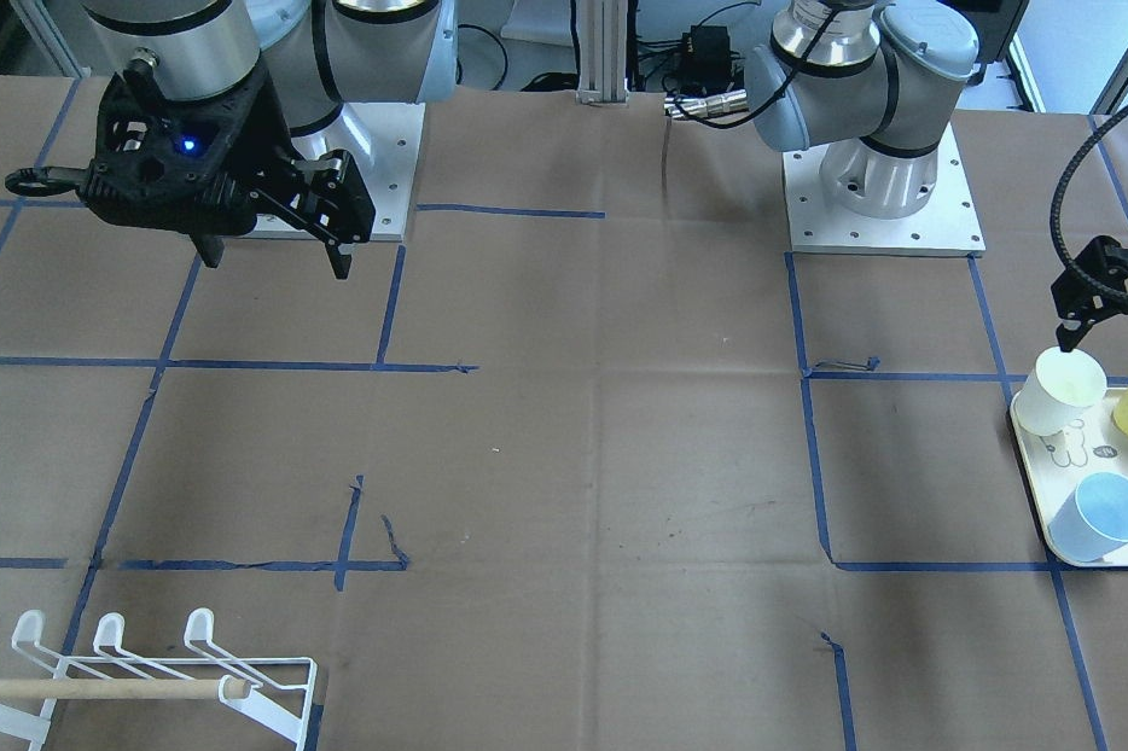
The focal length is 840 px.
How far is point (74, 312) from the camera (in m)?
0.982
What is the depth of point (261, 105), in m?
0.475
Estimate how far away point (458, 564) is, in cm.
85.0
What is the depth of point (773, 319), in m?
1.025
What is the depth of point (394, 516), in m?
0.870
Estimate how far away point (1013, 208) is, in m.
1.142
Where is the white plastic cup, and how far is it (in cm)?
(1062, 383), 94.3 cm
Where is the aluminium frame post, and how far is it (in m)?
(602, 24), 1.090 m
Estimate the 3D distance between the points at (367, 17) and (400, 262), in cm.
27.3
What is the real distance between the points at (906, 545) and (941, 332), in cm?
29.4
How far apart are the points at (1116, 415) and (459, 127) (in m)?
0.916
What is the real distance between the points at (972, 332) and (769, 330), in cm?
25.0
